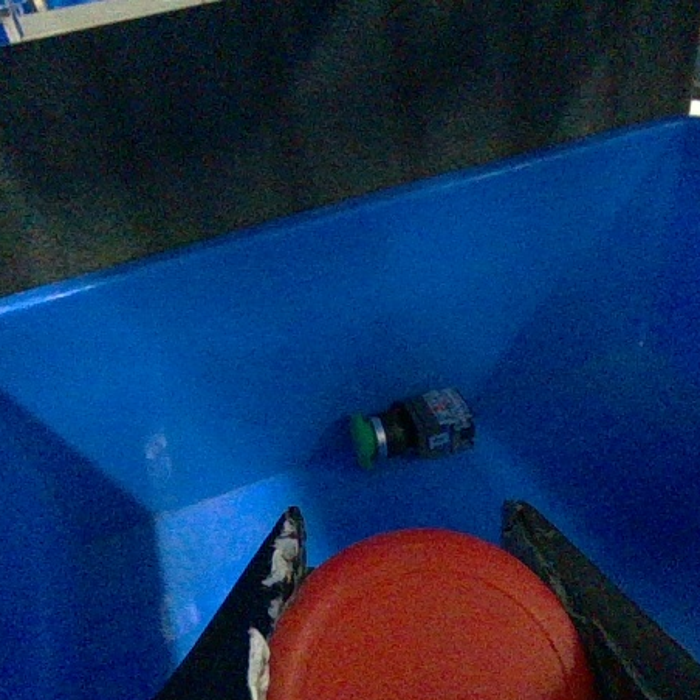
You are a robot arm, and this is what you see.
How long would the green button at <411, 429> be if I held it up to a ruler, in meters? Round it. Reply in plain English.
0.07m or so.
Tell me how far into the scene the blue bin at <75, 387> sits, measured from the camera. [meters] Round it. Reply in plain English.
0.32m, roughly.
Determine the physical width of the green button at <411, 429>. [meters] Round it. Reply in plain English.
roughly 0.04m
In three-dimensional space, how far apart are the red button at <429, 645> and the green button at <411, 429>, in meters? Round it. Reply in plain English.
It's about 0.32m.
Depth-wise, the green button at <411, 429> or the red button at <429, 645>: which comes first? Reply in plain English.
Should be the red button.
